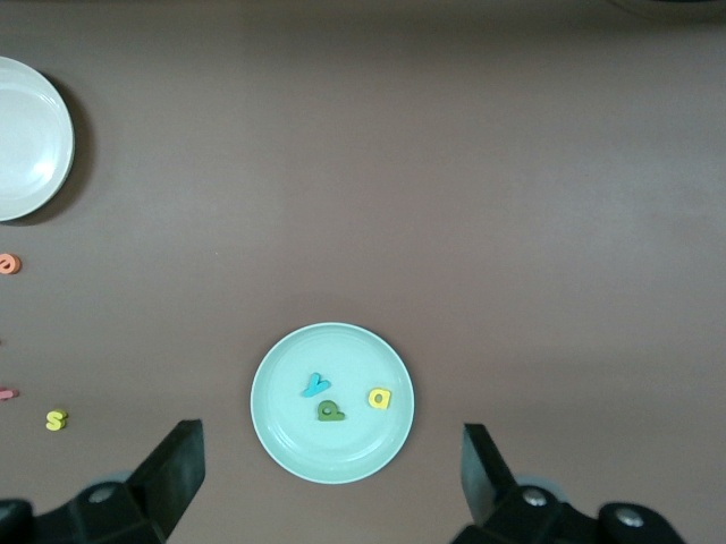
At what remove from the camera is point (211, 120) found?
54.5 centimetres

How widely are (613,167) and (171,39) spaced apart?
57.1 cm

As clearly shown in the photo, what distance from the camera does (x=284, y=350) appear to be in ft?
1.767

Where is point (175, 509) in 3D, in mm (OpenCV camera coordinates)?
(-55, 69, 126)

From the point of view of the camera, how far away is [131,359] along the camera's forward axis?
1.826 ft

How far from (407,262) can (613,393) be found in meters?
0.304

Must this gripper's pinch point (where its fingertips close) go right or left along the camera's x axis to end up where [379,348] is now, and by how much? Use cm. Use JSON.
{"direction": "right", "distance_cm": 2.7}

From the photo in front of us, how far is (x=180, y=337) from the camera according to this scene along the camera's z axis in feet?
1.820

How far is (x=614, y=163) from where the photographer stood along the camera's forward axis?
53.6 centimetres

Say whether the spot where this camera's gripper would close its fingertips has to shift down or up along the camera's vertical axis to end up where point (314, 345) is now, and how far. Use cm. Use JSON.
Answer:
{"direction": "down", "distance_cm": 2.9}

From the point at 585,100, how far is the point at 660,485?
1.603 ft

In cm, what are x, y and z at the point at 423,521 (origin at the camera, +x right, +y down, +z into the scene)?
(7.3, 31.5, 55.3)

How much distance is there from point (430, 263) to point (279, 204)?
201 mm

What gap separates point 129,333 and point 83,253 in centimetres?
11.8

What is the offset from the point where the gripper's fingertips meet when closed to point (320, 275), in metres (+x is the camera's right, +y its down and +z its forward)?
(-0.046, -0.057, 0.384)

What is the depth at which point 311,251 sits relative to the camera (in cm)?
54.7

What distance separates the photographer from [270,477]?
557 mm

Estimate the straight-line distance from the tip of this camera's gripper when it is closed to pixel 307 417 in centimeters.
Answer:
40.9

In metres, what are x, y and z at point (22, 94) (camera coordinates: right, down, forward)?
(-0.428, -0.223, 0.542)

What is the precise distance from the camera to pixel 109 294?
0.555 meters

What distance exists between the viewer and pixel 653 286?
53.8 cm

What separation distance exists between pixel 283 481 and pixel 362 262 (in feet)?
0.974
